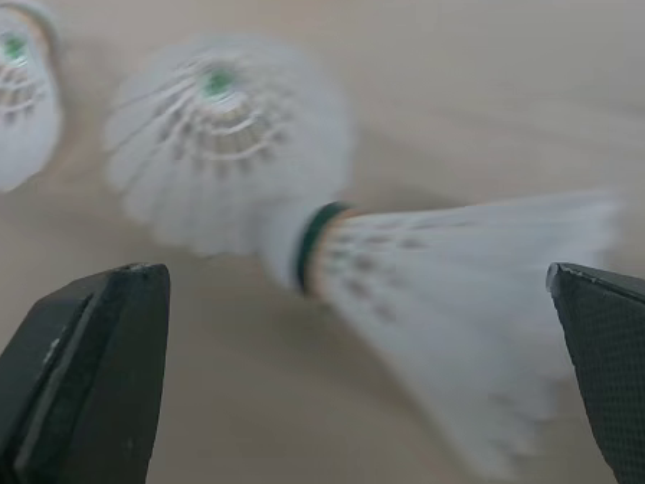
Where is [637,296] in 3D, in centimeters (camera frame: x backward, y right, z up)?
(-8.0, 4.3, -0.7)

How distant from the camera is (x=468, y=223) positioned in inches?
4.69

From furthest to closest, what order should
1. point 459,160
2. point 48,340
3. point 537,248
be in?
point 459,160
point 537,248
point 48,340

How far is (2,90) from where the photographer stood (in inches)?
6.51

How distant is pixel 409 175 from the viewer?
15.8cm

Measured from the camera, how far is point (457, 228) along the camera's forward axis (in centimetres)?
11.9

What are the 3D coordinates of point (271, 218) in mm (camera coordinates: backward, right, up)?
(-137, -12, 6)

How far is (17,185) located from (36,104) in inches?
0.98

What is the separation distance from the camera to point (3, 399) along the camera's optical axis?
5.8 cm

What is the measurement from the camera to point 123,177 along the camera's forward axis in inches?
5.79

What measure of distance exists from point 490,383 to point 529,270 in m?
0.023

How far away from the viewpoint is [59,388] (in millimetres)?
60

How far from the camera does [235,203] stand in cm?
14.4

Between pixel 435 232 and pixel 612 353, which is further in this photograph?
pixel 435 232

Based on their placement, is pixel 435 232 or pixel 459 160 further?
pixel 459 160

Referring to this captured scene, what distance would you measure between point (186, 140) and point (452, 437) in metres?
0.098

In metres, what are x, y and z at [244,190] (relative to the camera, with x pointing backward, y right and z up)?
(-0.145, -0.020, 0.013)

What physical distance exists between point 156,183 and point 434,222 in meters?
0.074

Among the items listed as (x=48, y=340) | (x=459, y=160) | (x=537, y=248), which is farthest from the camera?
(x=459, y=160)

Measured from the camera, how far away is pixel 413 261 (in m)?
0.111

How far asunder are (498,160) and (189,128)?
0.085 metres

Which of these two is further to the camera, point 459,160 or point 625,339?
point 459,160

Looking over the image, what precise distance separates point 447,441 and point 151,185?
3.75 inches
